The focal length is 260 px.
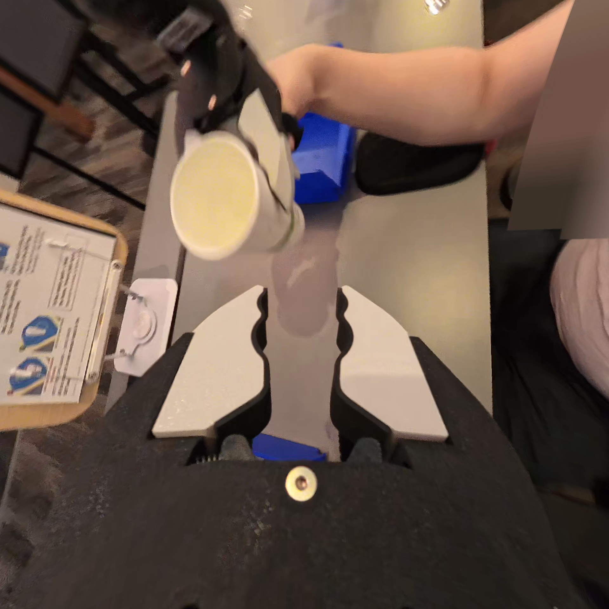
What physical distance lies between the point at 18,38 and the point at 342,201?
2.859 feet

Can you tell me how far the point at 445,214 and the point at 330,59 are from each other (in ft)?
0.819

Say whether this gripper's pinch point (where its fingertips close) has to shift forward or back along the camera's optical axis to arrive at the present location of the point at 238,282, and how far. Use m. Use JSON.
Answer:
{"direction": "forward", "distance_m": 0.369}

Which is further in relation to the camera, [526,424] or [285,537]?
[526,424]

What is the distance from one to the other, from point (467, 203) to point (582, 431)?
0.364 m

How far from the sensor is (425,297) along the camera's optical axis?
14.67 inches

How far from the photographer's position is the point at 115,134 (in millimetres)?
2247

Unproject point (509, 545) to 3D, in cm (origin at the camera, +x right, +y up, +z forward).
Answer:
(3.6, -4.3, 4.5)

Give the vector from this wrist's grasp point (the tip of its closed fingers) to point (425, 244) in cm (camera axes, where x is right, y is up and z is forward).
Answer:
(18.3, 8.3, 24.1)

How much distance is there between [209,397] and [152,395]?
0.016 m

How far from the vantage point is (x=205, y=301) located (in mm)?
539

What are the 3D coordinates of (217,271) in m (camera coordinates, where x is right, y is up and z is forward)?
(-0.184, 0.070, 0.541)

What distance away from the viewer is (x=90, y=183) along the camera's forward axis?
2279 mm

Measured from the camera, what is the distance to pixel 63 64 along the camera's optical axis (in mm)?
667

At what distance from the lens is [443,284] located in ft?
1.202

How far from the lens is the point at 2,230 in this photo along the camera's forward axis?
0.369m

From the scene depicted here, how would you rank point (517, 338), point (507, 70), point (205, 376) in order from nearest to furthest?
1. point (205, 376)
2. point (507, 70)
3. point (517, 338)

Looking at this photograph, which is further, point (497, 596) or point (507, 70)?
point (507, 70)

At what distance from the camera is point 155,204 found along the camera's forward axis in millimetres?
669

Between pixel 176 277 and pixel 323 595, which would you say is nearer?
pixel 323 595

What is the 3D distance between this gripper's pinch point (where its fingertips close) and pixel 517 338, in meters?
0.460

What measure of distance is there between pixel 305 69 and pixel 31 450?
302.1cm

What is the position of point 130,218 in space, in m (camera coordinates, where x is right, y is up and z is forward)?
(-1.322, 0.654, 1.942)

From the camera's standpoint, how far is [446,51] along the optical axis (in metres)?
0.284

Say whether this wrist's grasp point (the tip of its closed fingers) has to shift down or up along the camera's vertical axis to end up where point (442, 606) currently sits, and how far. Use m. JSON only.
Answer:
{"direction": "down", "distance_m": 0.051}

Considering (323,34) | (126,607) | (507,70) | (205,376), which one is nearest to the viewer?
(126,607)

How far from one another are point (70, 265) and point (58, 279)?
29 millimetres
